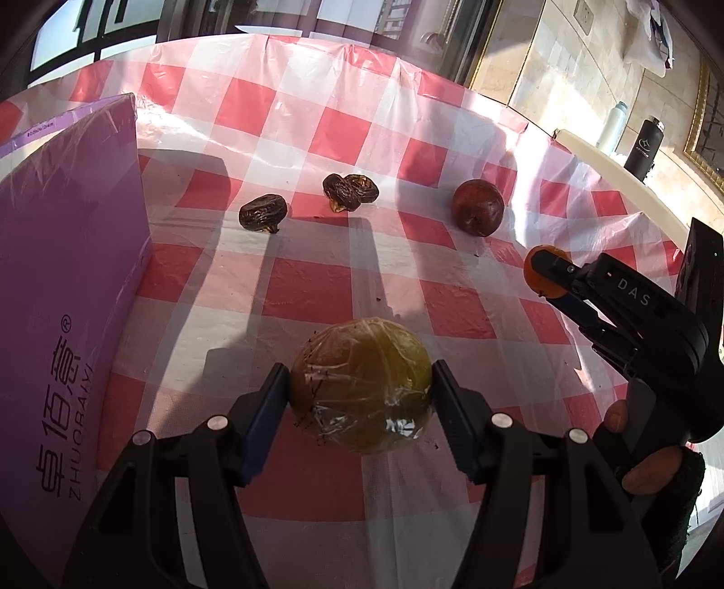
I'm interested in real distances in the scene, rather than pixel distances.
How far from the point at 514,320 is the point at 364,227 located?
0.160m

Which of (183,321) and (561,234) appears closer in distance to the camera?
(183,321)

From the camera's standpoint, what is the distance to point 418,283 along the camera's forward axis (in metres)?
0.216

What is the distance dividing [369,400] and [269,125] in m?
0.279

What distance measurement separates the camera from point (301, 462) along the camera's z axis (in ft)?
0.354

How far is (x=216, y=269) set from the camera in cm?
17.3

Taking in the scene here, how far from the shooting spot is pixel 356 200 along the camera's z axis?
24.9 cm

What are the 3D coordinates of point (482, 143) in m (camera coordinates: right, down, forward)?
(0.152, -0.195, 0.288)

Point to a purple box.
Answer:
(68,290)

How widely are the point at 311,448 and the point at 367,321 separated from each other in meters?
0.065

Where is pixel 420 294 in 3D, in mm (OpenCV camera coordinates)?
(45, -3, 207)

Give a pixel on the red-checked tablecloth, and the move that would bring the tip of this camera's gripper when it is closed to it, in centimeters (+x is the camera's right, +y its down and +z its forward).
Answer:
(299, 290), offset (-4.0, -4.0, 4.9)

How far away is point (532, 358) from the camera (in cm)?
19.2

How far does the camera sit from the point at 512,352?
0.626 feet

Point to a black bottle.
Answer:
(644,144)

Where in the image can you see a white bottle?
(612, 126)

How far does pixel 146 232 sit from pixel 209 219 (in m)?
0.067

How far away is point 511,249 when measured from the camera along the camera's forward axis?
320mm

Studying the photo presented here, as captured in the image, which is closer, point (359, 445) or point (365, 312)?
point (359, 445)

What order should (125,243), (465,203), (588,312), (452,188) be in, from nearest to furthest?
(125,243)
(588,312)
(465,203)
(452,188)

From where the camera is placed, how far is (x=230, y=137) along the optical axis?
234mm
